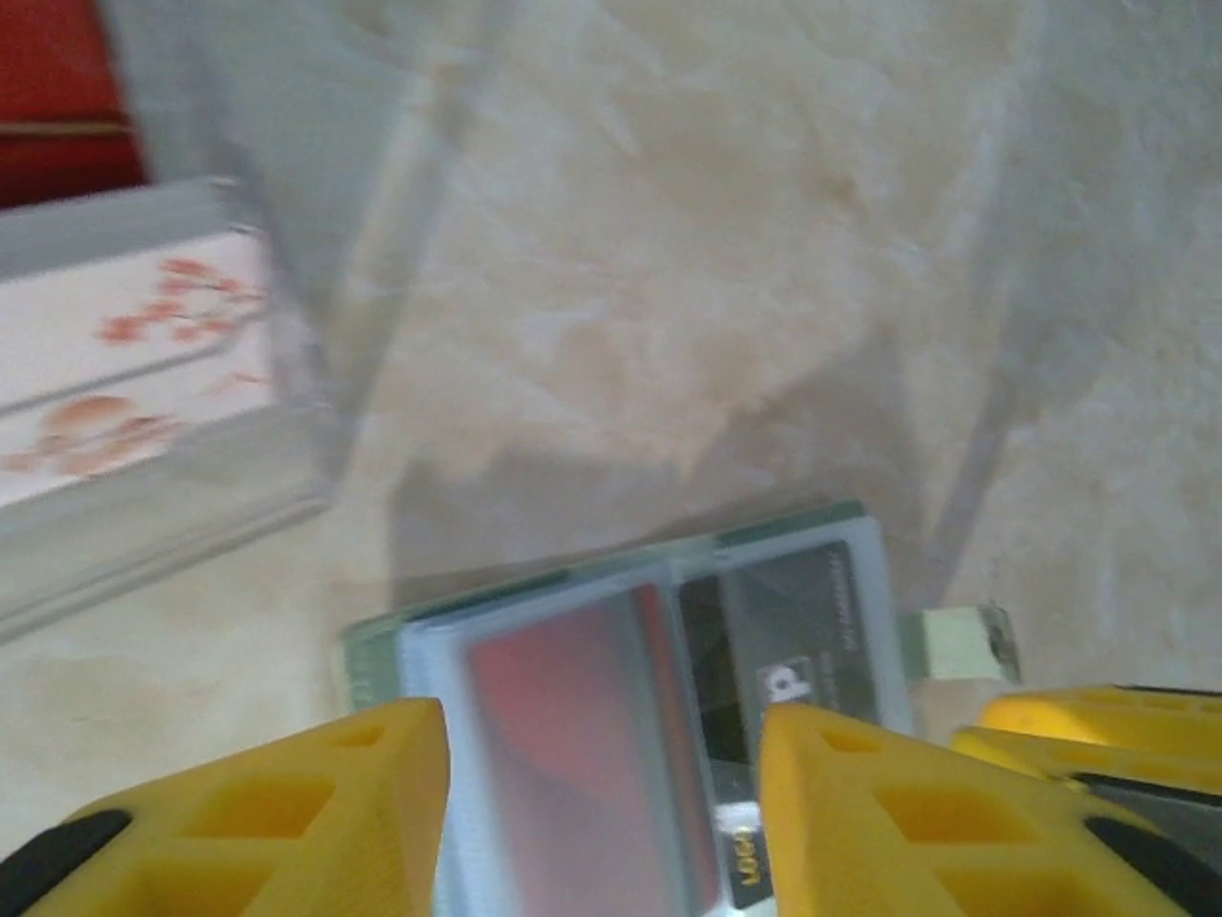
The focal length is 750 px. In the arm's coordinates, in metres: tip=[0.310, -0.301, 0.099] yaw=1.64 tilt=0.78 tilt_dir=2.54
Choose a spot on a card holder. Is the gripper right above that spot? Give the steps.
Card holder: at (640, 660)
Spot straight below the gripper: (422, 668)
Offset right in the image: about 0.052 m
Offset up in the image: about -0.001 m
Image right, in the arm's axes = (cos(yaw), sin(yaw)) = (cos(1.64), sin(1.64)) = (-0.069, 0.998)
Image up, in the arm's axes = (-sin(yaw), cos(yaw)) = (-0.998, -0.069)
Move = offset right * image right + offset up * image up = 0.052 * (-0.069, 0.998) + (-0.001) * (-0.998, -0.069) = (-0.003, 0.052) m
Goal = tip + move = (0.310, -0.301) + (-0.003, 0.052) = (0.307, -0.249) m
Distance to move = sqrt((-0.003)^2 + 0.052^2) = 0.052 m
Lined up (within 0.02 m)? 0.052 >= 0.02, so no
